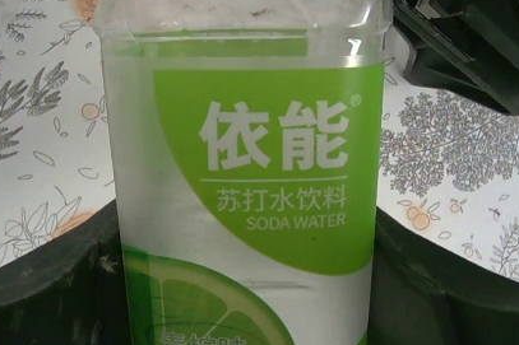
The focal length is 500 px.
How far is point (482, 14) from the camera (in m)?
0.192
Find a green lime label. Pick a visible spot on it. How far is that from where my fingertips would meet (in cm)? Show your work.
Where the fingertips would meet: at (246, 197), depth: about 14.9 cm
Green lime label: at (274, 147), depth: about 8.8 cm
Ahead = object depth - fingertip depth = 8.8 - 14.9 = -6.1 cm
Right of the fingertips: about 0.4 cm
Down from the fingertips: about -1.7 cm
Total distance = sqrt(ahead^2 + right^2 + down^2) = sqrt((-6.1)^2 + 0.4^2 + (-1.7)^2) = 6.3 cm
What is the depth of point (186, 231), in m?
0.092
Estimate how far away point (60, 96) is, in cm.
27.3
